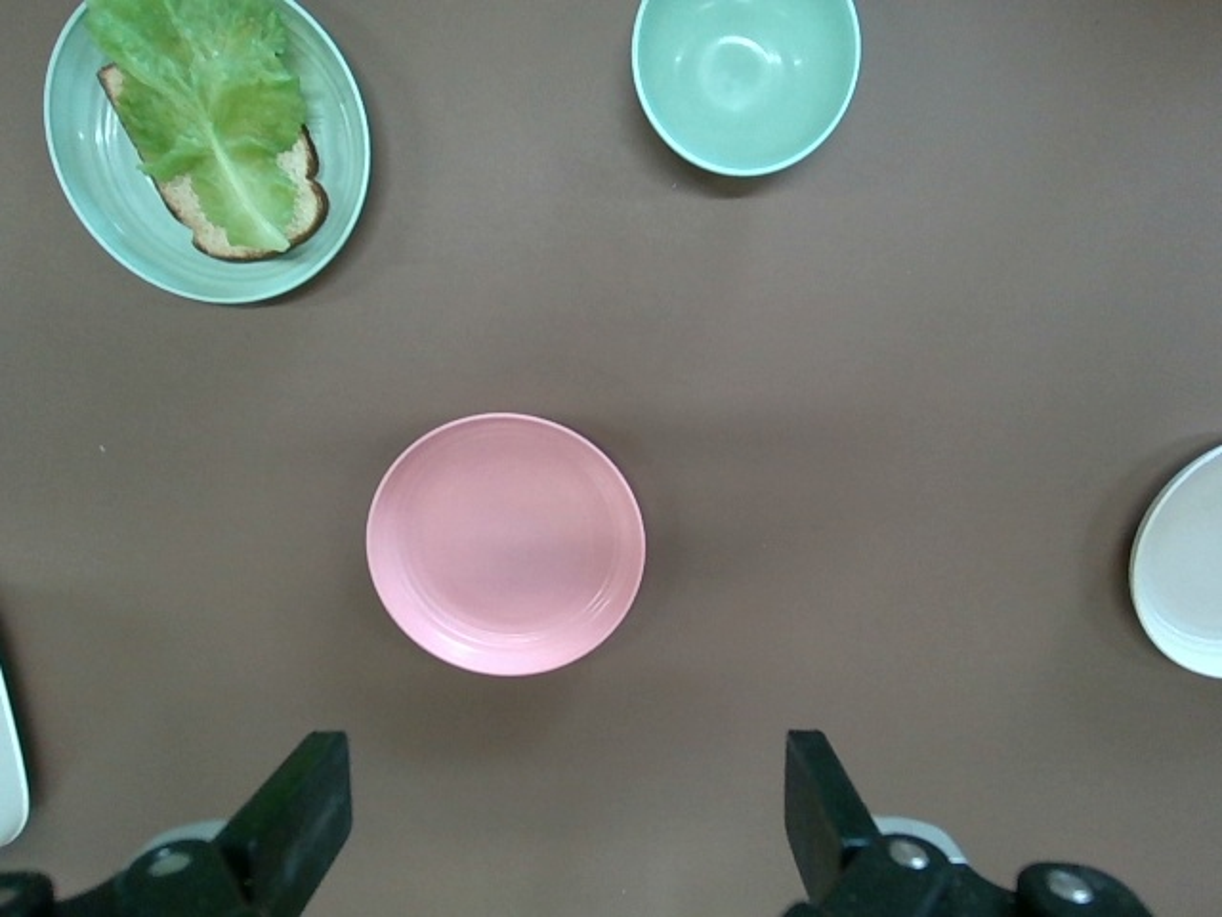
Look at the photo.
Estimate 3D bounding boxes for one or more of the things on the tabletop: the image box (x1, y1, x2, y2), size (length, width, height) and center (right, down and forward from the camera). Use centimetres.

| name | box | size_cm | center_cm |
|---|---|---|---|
| pink plate | [367, 413, 645, 676] | [19.3, 19.2, 1.7] | [-7.5, 6.5, 54.2] |

